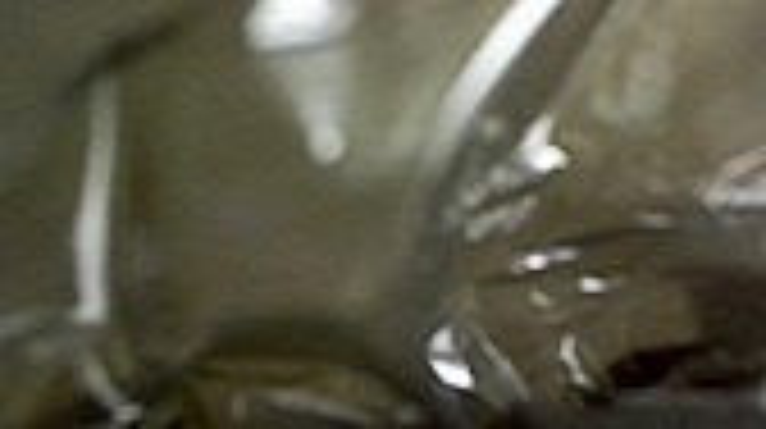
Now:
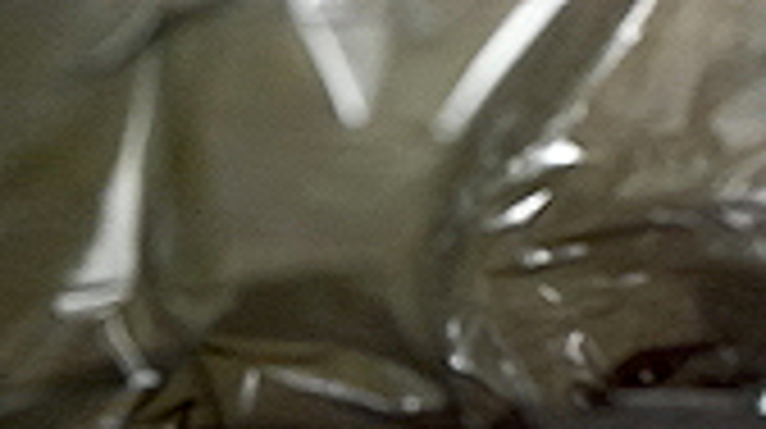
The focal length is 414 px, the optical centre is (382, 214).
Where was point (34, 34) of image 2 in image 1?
out of view
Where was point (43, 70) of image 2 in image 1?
out of view
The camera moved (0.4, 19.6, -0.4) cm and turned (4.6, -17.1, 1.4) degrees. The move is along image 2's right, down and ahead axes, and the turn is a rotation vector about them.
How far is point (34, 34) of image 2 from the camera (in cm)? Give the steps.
Match in image 1: out of view, so can't triangulate
Depth by eye: about 11.6 cm
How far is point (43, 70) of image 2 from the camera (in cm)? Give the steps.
Match in image 1: out of view, so can't triangulate
Depth by eye: about 11.6 cm
